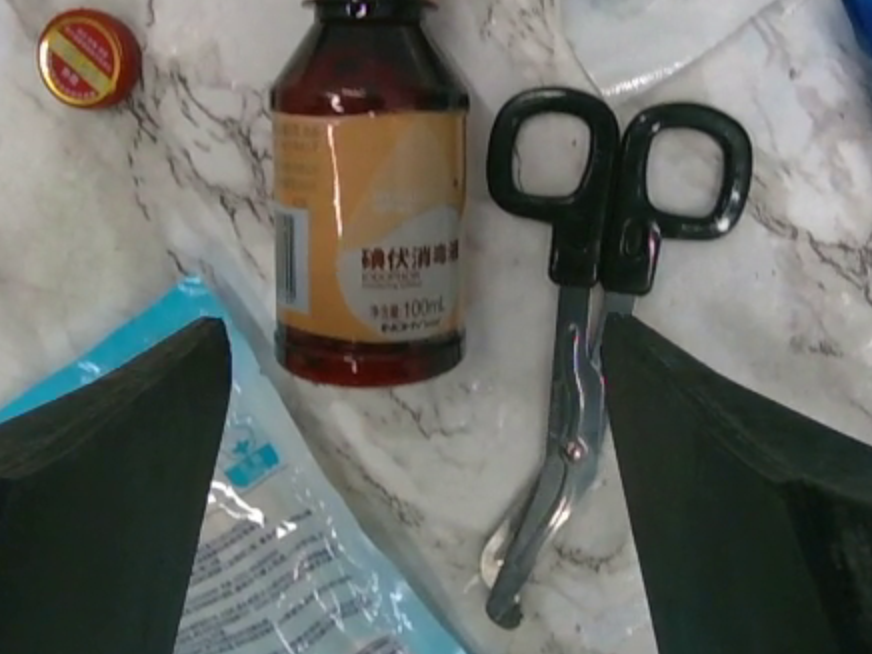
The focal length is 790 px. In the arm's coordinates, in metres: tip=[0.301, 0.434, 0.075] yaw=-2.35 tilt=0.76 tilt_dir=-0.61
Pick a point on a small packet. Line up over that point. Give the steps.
Small packet: pixel (301, 615)
Where the gripper would land: (431, 309)
Gap right in the picture ~ -0.042 m
Gap up in the picture ~ -0.091 m
Picture right, in the arm's axes = (cos(yaw), sin(yaw)) = (cos(-2.35), sin(-2.35)) = (-0.703, -0.711)
Picture up, in the arm's axes = (-sin(yaw), cos(yaw)) = (0.711, -0.703)
Move = gap right * picture right + gap up * picture up = -0.042 * (-0.703, -0.711) + (-0.091) * (0.711, -0.703) = (-0.035, 0.094) m
Goal = tip + move = (0.301, 0.434) + (-0.035, 0.094) = (0.266, 0.528) m
Length of the move = sqrt((-0.035)**2 + 0.094**2) = 0.100 m
Lined up before moving (within 0.02 m)? 0.100 >= 0.02, so no
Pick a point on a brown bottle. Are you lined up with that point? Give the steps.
Brown bottle: pixel (371, 105)
Where the gripper would land: (431, 309)
Gap right in the picture ~ -0.010 m
Gap up in the picture ~ 0.043 m
Picture right, in the arm's axes = (cos(yaw), sin(yaw)) = (cos(-2.35), sin(-2.35)) = (-0.703, -0.711)
Picture up, in the arm's axes = (-sin(yaw), cos(yaw)) = (0.711, -0.703)
Move = gap right * picture right + gap up * picture up = -0.010 * (-0.703, -0.711) + 0.043 * (0.711, -0.703) = (0.038, -0.023) m
Goal = tip + move = (0.301, 0.434) + (0.038, -0.023) = (0.339, 0.411) m
Length of the move = sqrt(0.038**2 + (-0.023)**2) = 0.044 m
Lined up (within 0.02 m)? 0.044 >= 0.02, so no
